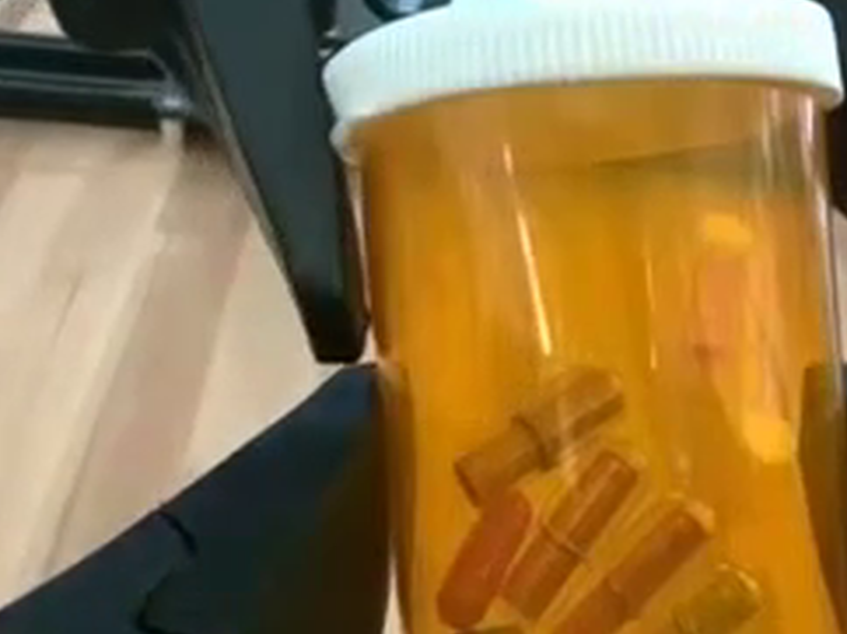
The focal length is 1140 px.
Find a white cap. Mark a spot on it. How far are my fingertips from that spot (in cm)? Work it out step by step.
Where the fingertips would meet: at (599, 423), depth: about 11.0 cm
White cap: at (673, 26), depth: about 8.6 cm
Ahead = object depth - fingertip depth = 8.6 - 11.0 = -2.4 cm
Right of the fingertips: about 0.3 cm
Down from the fingertips: about -3.4 cm
Distance = sqrt(ahead^2 + right^2 + down^2) = sqrt((-2.4)^2 + 0.3^2 + (-3.4)^2) = 4.2 cm
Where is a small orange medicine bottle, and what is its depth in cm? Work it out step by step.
Position in the image: (579, 141)
Edges: (385, 430), (839, 409)
Apparent span = sqrt((839 - 385)^2 + (430 - 409)^2) = 454 px
Physical span: about 3.7 cm
Depth = focal length * physical span / apparent span = 1140 * 3.7 / 454 = 9.3 cm
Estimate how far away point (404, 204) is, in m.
0.092
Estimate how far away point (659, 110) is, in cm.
8.6
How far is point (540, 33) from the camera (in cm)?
8.6
